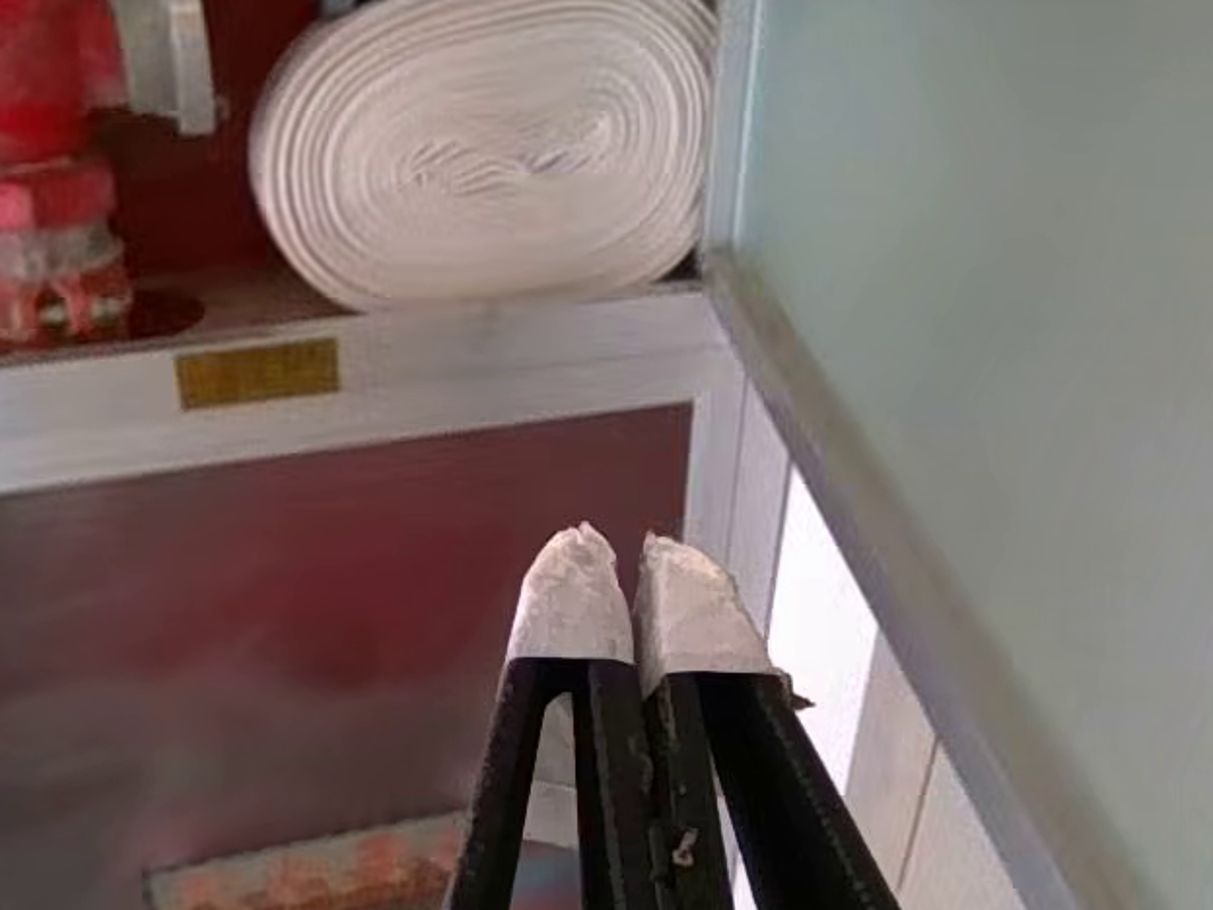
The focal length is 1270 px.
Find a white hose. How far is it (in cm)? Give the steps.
Pixel: (477, 150)
Opposite edges: (251, 144), (709, 115)
Size in pixels = sqrt((709 - 251)^2 + (144 - 115)^2) = 459 px
Actual size ≈ 25.8 cm
Distance from the camera = focal length * actual size / size in pixels = 1270 * 25.8 / 459 = 71.4 cm
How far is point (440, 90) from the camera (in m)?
0.689
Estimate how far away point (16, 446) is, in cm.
70.2
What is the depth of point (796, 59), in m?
0.615
